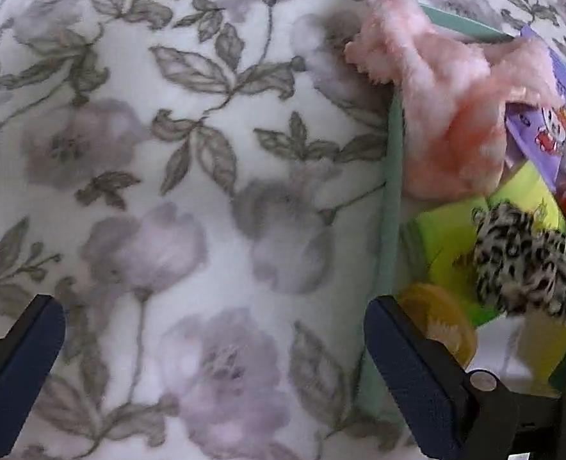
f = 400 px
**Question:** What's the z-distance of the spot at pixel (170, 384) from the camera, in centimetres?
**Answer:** 17.6 cm from the camera.

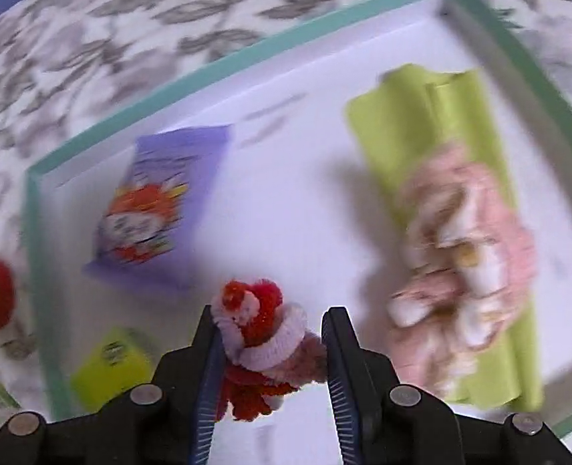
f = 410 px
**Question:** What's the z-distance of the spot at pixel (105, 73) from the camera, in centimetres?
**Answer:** 27.2 cm from the camera.

